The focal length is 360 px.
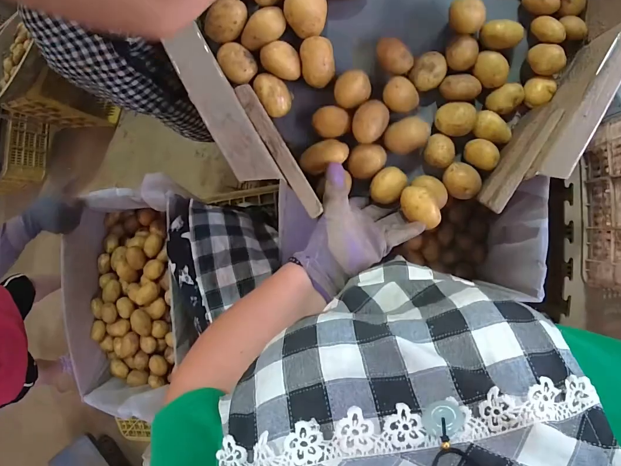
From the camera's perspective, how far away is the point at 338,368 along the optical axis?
20.8 centimetres

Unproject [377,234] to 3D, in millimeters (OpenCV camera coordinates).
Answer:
(76, 1, 409)

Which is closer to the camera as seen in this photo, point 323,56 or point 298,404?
point 298,404

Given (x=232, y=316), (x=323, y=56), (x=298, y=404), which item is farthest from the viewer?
(x=323, y=56)

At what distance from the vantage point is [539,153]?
0.341 metres

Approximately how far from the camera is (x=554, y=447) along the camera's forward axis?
0.416 feet

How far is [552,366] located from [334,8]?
0.448 metres

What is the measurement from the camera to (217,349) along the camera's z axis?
0.300m

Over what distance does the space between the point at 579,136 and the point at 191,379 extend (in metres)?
0.465

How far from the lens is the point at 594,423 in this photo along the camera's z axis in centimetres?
12.7

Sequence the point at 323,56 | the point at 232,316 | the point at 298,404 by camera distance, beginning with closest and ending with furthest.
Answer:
1. the point at 298,404
2. the point at 232,316
3. the point at 323,56

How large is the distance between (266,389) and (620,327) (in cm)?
80.2

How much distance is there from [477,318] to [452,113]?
0.280 m

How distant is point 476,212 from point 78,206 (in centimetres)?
86.0

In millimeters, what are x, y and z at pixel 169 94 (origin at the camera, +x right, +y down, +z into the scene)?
(-212, -203, 469)

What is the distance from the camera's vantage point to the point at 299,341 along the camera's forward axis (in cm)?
23.9

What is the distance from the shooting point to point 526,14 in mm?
359

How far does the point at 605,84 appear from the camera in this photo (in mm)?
291

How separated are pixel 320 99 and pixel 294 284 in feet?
0.792

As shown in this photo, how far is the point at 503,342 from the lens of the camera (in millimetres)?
191

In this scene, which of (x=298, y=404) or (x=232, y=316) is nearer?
(x=298, y=404)

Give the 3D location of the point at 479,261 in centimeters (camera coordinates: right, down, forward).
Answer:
(38.0, 5.9, 75.0)
